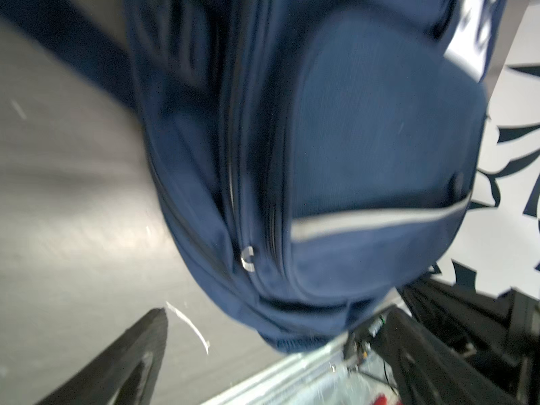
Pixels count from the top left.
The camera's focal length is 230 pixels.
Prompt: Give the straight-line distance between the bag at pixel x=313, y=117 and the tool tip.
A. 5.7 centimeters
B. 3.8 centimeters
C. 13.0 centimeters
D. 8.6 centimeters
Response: D.

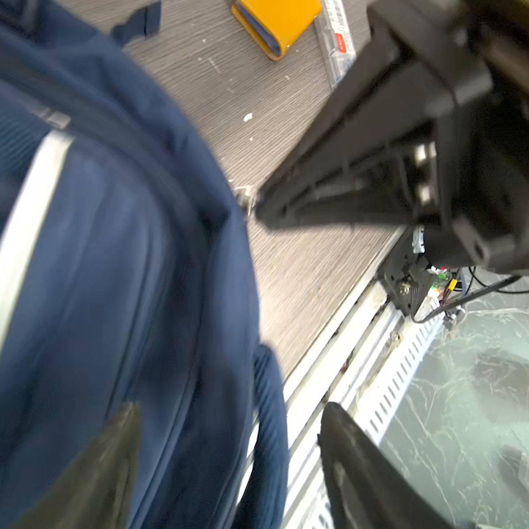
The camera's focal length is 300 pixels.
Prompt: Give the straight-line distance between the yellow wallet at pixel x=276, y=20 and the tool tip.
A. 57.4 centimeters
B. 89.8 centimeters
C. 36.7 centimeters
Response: C.

